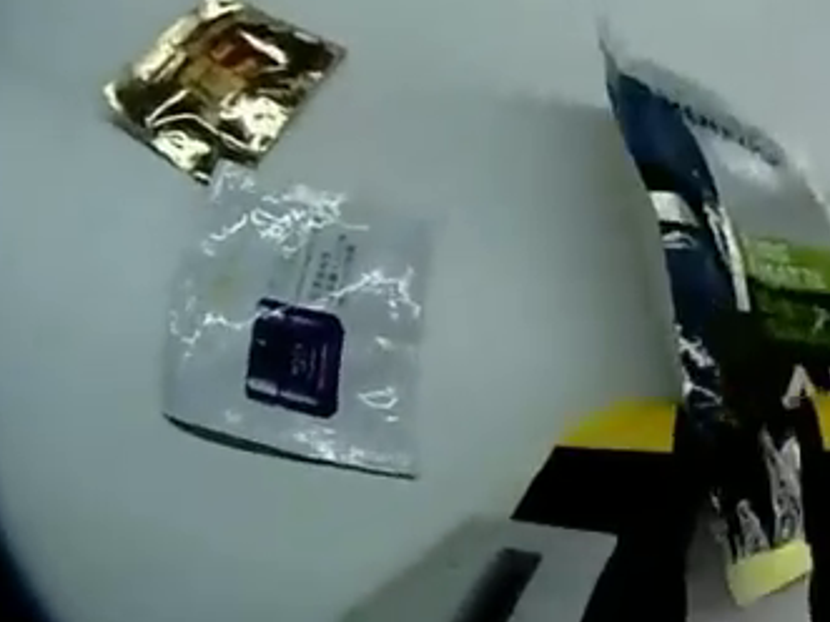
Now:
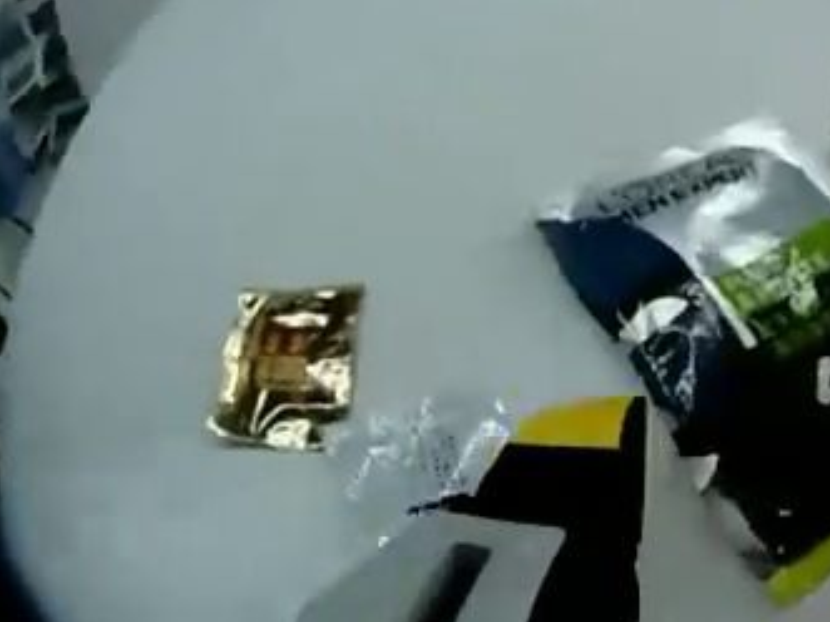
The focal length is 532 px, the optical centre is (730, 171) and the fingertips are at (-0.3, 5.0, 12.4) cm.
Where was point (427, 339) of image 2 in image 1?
[381, 137]
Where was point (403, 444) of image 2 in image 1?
[294, 227]
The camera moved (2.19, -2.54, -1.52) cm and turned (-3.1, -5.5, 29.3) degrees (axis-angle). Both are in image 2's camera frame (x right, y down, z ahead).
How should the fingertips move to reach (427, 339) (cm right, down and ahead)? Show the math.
In image 1: (381, 137)
Lens distortion: too large to triangulate
Estimated depth ~ 14.7 cm
Right of the camera ~ -9.9 cm
Down from the camera ~ 5.5 cm
From the fingertips = (right, down, depth) - fingertips = (-9.9, 5.5, 14.7) - (-0.3, 5.0, 12.4) = (-9.6, 0.5, 2.3) cm
Would closing now pinch that exact spot? no
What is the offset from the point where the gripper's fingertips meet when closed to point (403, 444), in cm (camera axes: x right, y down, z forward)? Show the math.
In image 1: (294, 227)
Lens distortion: too large to triangulate
Estimated depth ~ 12.0 cm
Right of the camera ~ -9.7 cm
Down from the camera ~ 8.1 cm
From the fingertips = (right, down, depth) - fingertips = (-9.7, 8.1, 12.0) - (-0.3, 5.0, 12.4) = (-9.4, 3.1, -0.4) cm
Would closing now pinch that exact spot? no
